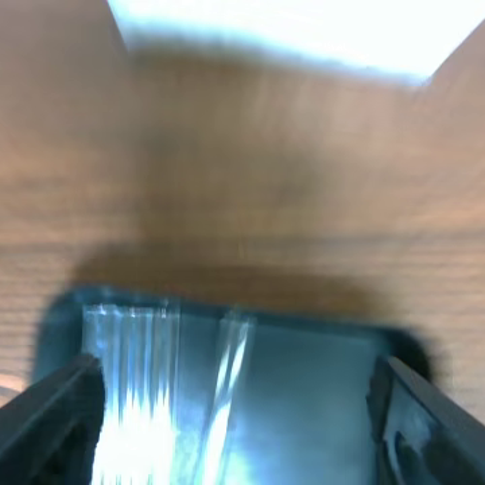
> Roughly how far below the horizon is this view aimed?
About 84 degrees
